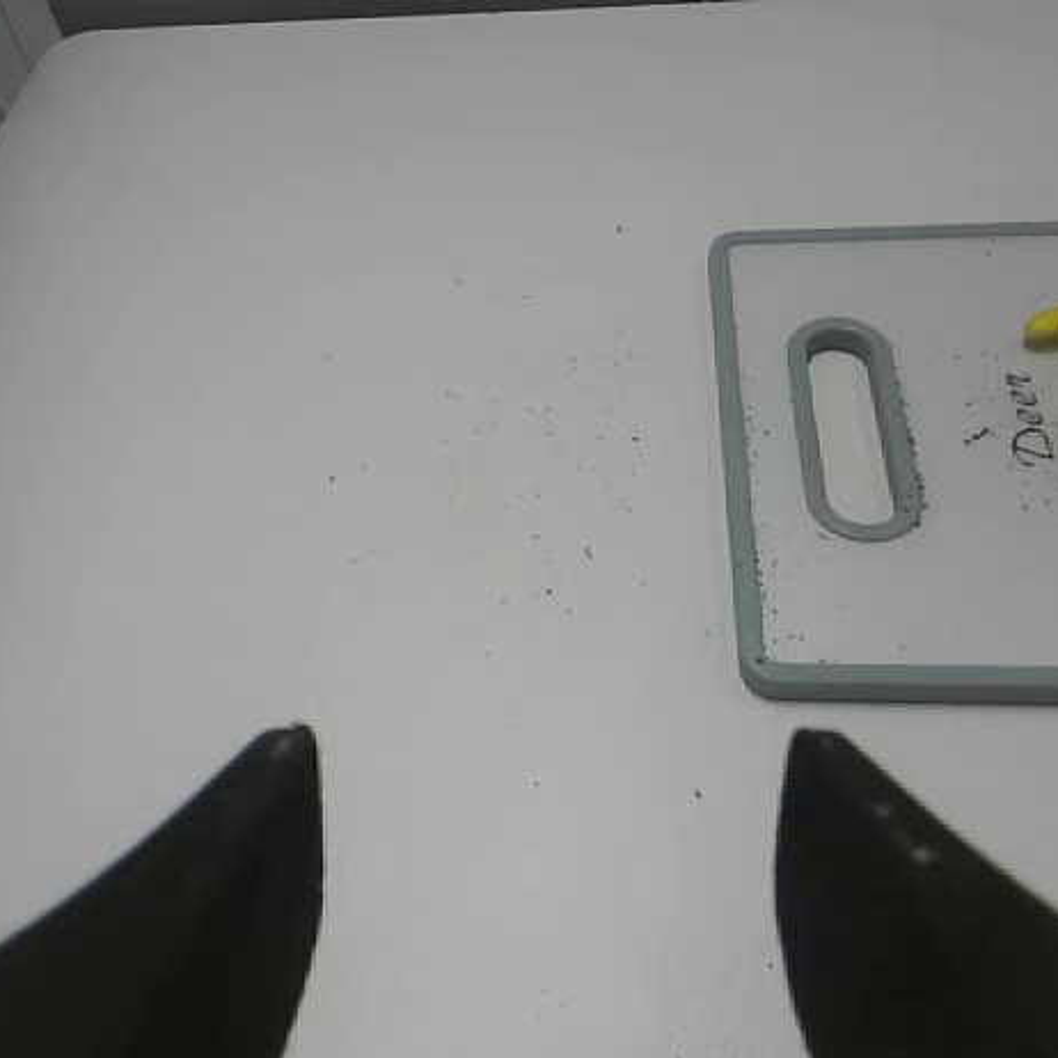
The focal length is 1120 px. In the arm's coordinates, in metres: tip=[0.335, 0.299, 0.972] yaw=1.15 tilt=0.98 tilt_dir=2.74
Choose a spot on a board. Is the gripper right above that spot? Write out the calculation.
Board: pixel (752, 459)
Where the gripper would land: below the image
Offset right in the image ~ 0.075 m
Offset up in the image ~ 0.222 m
Image right, in the arm's axes = (cos(yaw), sin(yaw)) = (cos(1.15), sin(1.15)) = (0.408, 0.913)
Image up, in the arm's axes = (-sin(yaw), cos(yaw)) = (-0.913, 0.408)
Move = offset right * image right + offset up * image up = 0.075 * (0.408, 0.913) + 0.222 * (-0.913, 0.408) = (-0.172, 0.159) m
Target = tip + move = (0.335, 0.299) + (-0.172, 0.159) = (0.163, 0.458) m
Length of the move = sqrt((-0.172)**2 + 0.159**2) = 0.234 m
Lined up (within 0.02 m)? 0.234 >= 0.02, so no
